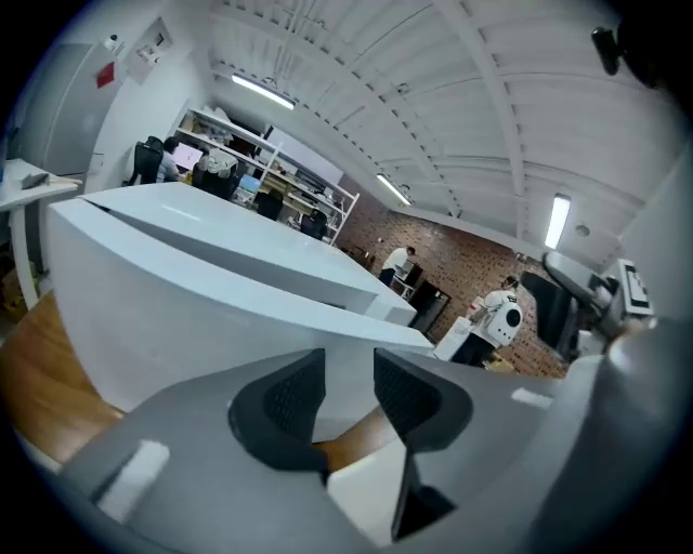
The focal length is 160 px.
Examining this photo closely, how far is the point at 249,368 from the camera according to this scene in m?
0.062

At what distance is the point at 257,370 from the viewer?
0.061 meters
